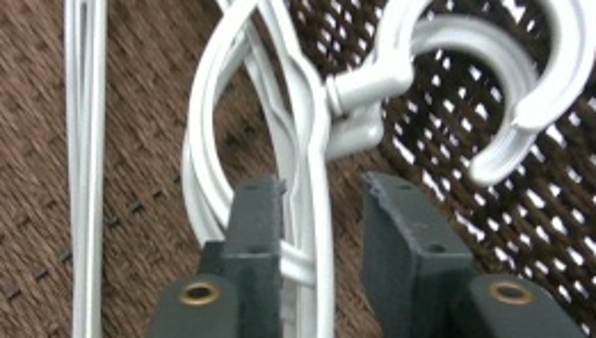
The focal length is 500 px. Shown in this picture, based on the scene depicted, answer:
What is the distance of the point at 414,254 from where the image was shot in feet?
0.257

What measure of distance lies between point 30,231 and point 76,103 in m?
0.063

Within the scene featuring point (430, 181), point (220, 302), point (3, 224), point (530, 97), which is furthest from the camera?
point (430, 181)

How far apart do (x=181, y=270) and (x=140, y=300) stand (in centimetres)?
2.1

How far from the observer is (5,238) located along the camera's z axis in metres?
0.206

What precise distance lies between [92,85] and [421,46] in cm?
15.3

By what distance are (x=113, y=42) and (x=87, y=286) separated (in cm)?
12.7

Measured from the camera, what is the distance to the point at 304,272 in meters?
0.140

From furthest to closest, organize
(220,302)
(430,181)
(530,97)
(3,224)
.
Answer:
(430,181) → (3,224) → (530,97) → (220,302)

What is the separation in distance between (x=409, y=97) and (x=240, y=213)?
6.19 inches

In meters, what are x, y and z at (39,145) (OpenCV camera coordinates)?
(-0.120, -0.011, 0.225)

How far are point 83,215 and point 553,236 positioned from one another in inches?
7.83

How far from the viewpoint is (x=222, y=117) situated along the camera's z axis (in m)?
0.248

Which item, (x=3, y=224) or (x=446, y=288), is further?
(x=3, y=224)

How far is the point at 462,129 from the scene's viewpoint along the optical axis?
216mm

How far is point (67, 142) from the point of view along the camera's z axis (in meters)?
0.228

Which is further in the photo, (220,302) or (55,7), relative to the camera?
(55,7)

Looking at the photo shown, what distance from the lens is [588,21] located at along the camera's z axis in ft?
0.487

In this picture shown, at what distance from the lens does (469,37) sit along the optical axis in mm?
177

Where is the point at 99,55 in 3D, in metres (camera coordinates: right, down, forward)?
(-0.099, -0.056, 0.244)

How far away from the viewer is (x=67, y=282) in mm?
204

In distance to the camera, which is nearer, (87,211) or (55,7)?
(87,211)

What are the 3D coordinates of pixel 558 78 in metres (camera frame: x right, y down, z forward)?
(0.078, -0.027, 0.151)
